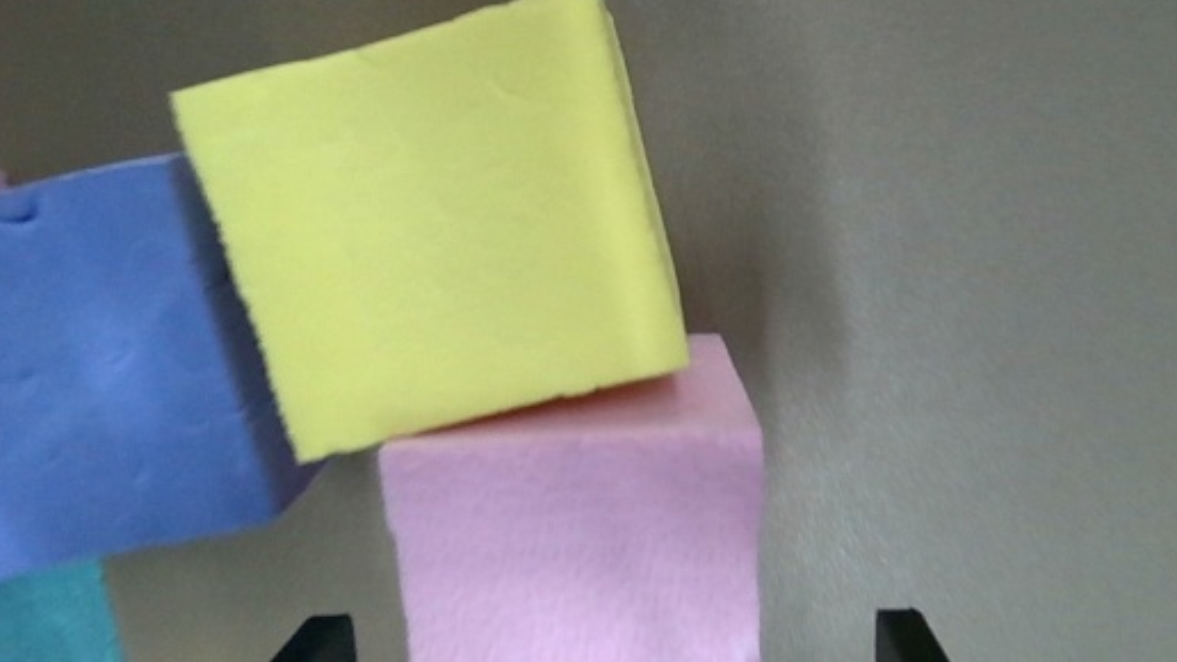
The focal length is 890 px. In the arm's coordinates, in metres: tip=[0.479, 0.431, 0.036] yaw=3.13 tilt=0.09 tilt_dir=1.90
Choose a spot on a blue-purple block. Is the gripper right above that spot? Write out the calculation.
Blue-purple block: pixel (90, 364)
Going straight down, the gripper lands at: (617, 621)
Gap right in the image ≈ -0.077 m
Gap up in the image ≈ 0.057 m
Image right, in the arm's axes = (cos(yaw), sin(yaw)) = (cos(3.13), sin(3.13)) = (-1.000, 0.012)
Image up, in the arm's axes = (-sin(yaw), cos(yaw)) = (-0.012, -1.000)
Move = gap right · image right + gap up · image up = -0.077 · (-1.000, 0.012) + 0.057 · (-0.012, -1.000) = (0.076, -0.058) m
Goal = tip + move = (0.479, 0.431) + (0.076, -0.058) = (0.555, 0.373) m
Distance to move = √(0.076² + (-0.058)²) = 0.096 m
Lined up (within 0.02 m)? 0.096 ≥ 0.02, so no
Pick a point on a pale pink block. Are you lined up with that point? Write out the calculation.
Pale pink block: pixel (580, 596)
Going straight down, the gripper lands at: (617, 621)
Gap right in the image ≈ -0.004 m
Gap up in the image ≈ 0.021 m
Image right, in the arm's axes = (cos(yaw), sin(yaw)) = (cos(3.13), sin(3.13)) = (-1.000, 0.012)
Image up, in the arm's axes = (-sin(yaw), cos(yaw)) = (-0.012, -1.000)
Move = gap right · image right + gap up · image up = -0.004 · (-1.000, 0.012) + 0.021 · (-0.012, -1.000) = (0.004, -0.021) m
Goal = tip + move = (0.479, 0.431) + (0.004, -0.021) = (0.483, 0.410) m
Distance to move = √(0.004² + (-0.021)²) = 0.021 m
Lined up (within 0.02 m)? 0.021 ≥ 0.02, so no
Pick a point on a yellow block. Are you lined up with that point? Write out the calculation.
Yellow block: pixel (432, 238)
Going straight down, the gripper lands at: (617, 621)
Gap right in the image ≈ -0.025 m
Gap up in the image ≈ 0.075 m
Image right, in the arm's axes = (cos(yaw), sin(yaw)) = (cos(3.13), sin(3.13)) = (-1.000, 0.012)
Image up, in the arm's axes = (-sin(yaw), cos(yaw)) = (-0.012, -1.000)
Move = gap right · image right + gap up · image up = -0.025 · (-1.000, 0.012) + 0.075 · (-0.012, -1.000) = (0.024, -0.075) m
Goal = tip + move = (0.479, 0.431) + (0.024, -0.075) = (0.503, 0.356) m
Distance to move = √(0.024² + (-0.075)²) = 0.079 m
Lined up (within 0.02 m)? 0.079 ≥ 0.02, so no
